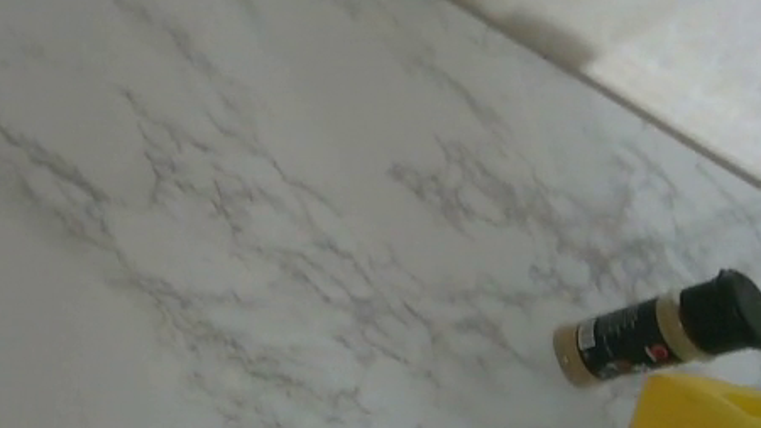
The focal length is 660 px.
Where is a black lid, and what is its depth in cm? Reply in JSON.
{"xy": [726, 315], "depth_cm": 32.0}
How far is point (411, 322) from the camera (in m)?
0.34
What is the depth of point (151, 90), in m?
0.30
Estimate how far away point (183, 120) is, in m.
0.31
